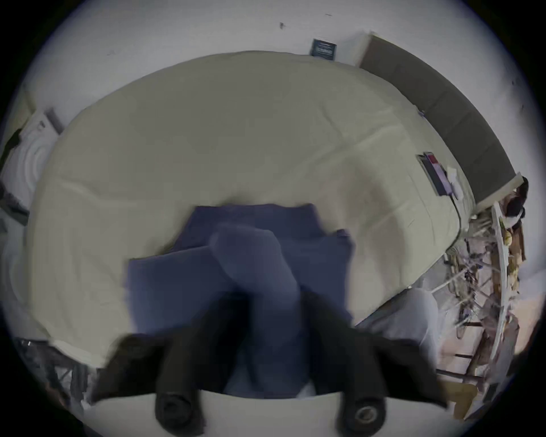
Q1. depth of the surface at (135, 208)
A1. That's 16.8 cm.

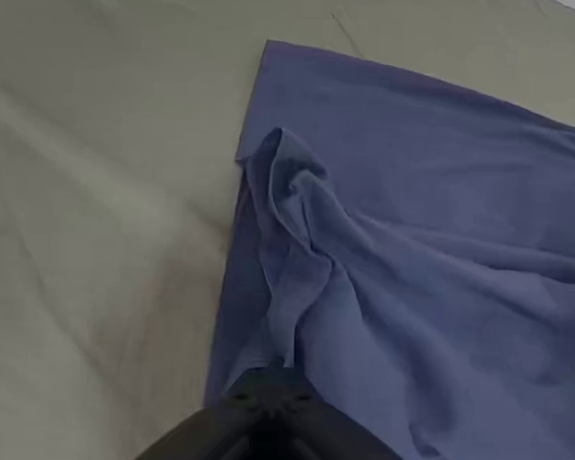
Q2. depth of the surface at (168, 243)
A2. That's 20.9 cm.

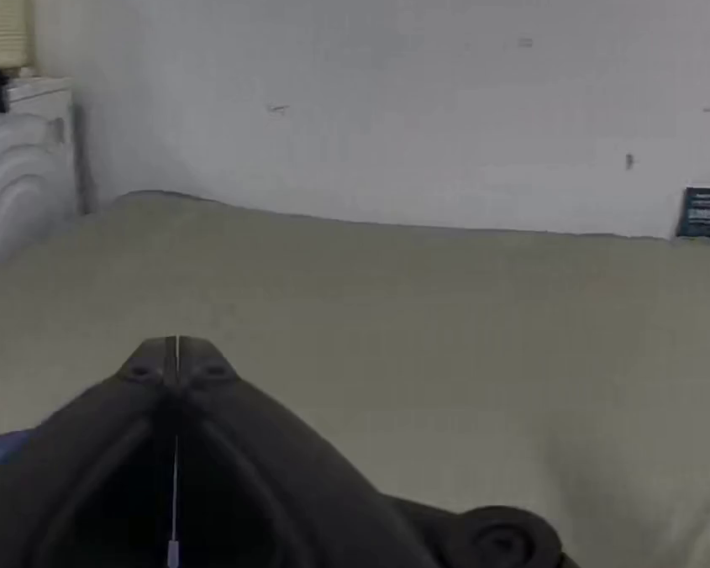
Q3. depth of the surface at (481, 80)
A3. That's 111.3 cm.

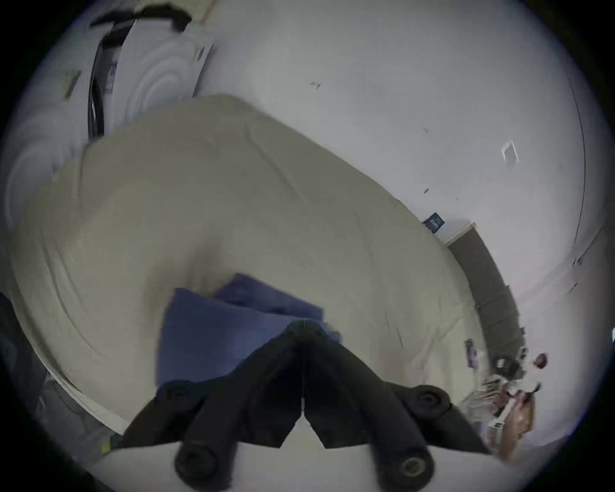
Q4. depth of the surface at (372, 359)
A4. That's 31.1 cm.

